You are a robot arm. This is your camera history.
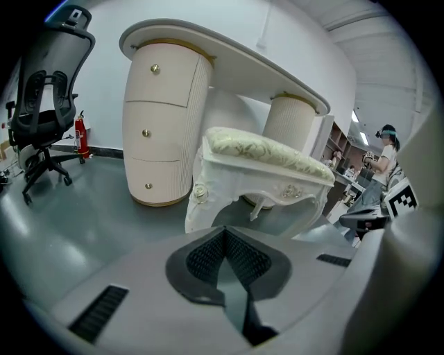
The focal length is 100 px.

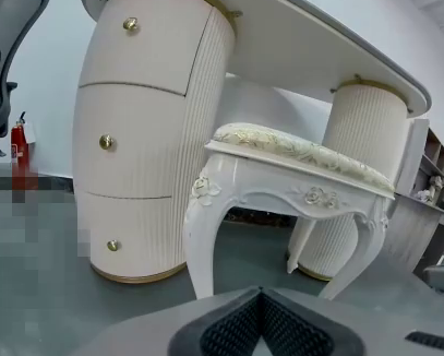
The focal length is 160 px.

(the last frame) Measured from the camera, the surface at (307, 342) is 4.7 cm away.
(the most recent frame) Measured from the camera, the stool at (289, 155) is 18.2 cm away.
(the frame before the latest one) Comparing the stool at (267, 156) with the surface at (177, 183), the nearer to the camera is the stool at (267, 156).
